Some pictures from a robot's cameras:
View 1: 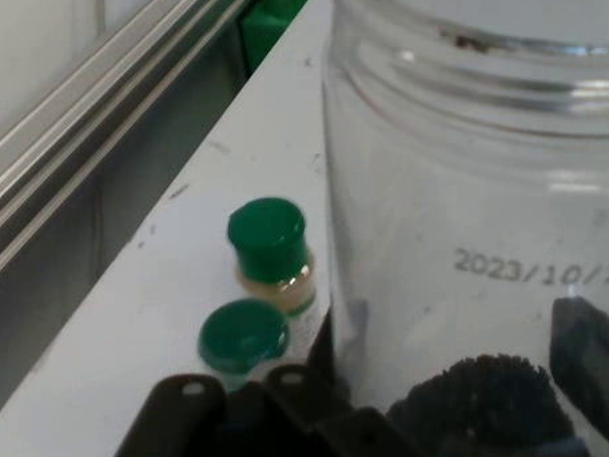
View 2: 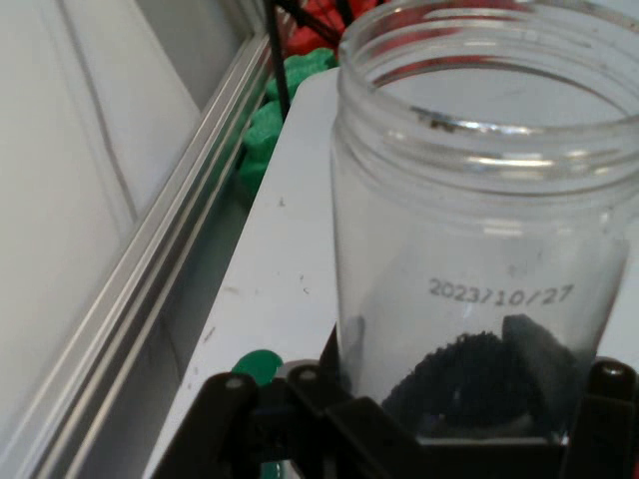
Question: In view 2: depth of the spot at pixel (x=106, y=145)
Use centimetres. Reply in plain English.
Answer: The spot at pixel (x=106, y=145) sits about 78.4 centimeters away.

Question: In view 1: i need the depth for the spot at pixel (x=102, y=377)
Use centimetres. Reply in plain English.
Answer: Roughly 44.4 centimeters from the viewpoint.

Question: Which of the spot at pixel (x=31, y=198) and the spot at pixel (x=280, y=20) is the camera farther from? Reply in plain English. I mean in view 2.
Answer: The spot at pixel (x=280, y=20) is further.

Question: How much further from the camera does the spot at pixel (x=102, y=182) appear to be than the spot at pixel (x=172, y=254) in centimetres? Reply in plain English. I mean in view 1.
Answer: About 29.1 centimeters.

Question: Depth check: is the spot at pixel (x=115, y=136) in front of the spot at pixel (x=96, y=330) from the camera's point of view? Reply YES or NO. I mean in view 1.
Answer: NO

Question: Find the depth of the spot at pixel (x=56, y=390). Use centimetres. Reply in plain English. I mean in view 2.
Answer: The depth is 59.6 centimeters.

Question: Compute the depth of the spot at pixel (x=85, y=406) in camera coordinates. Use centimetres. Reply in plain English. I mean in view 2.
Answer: 58.9 centimeters from the camera.

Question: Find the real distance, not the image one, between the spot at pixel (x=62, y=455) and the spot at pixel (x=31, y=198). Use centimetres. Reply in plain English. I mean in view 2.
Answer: It comes to 28.2 centimeters.

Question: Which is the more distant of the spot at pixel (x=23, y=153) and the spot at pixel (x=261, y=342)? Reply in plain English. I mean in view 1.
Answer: The spot at pixel (x=23, y=153) lies farther out.

